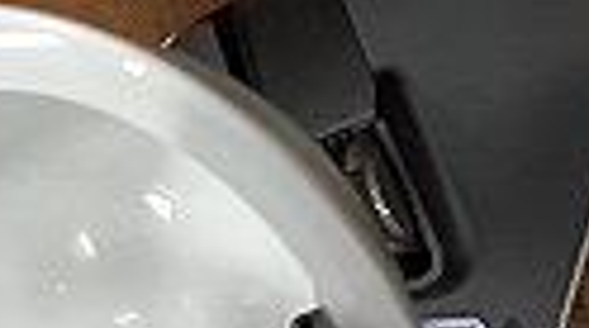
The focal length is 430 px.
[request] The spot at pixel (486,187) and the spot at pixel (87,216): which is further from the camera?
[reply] The spot at pixel (486,187)
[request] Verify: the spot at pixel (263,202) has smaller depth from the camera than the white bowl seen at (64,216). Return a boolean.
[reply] True
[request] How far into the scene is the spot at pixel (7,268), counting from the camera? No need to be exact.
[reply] 159mm
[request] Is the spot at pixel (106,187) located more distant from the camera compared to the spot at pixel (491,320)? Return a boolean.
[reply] False
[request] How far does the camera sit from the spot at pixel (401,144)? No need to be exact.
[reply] 426mm
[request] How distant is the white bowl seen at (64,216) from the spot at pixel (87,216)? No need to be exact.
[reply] 9mm
